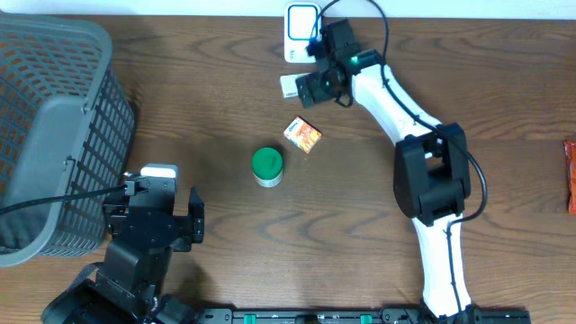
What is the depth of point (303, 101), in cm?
89.0
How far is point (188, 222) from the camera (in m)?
0.54
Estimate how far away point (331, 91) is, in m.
0.85
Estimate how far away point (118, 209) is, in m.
0.53
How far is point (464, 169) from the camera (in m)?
0.57
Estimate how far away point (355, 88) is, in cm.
68.6
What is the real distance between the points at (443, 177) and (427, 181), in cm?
3.5
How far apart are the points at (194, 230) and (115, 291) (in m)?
0.16
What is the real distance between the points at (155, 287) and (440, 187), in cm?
39.6
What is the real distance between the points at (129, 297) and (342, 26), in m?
0.57
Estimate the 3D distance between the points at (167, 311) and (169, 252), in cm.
30.4
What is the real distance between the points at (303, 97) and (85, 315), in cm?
60.5
